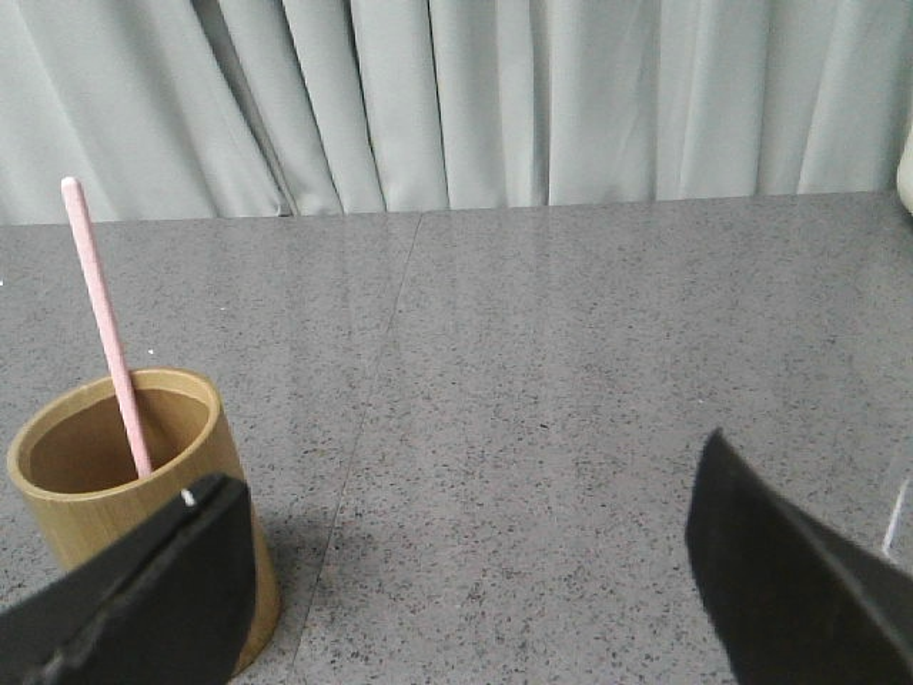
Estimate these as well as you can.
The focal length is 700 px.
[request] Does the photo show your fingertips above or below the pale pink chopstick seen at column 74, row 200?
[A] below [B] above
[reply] A
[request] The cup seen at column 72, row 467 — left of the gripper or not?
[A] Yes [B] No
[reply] A
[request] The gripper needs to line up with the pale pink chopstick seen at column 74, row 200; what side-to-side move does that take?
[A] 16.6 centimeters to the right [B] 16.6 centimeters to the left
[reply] B
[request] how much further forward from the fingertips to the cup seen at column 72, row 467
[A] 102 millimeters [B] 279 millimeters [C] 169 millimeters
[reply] C
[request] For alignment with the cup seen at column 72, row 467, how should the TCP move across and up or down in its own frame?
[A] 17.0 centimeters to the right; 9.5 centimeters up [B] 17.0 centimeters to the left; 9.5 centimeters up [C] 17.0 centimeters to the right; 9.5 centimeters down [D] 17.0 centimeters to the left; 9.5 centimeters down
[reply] D
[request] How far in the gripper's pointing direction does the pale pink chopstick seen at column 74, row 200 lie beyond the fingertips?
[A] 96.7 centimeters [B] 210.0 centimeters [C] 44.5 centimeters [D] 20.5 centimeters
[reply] D
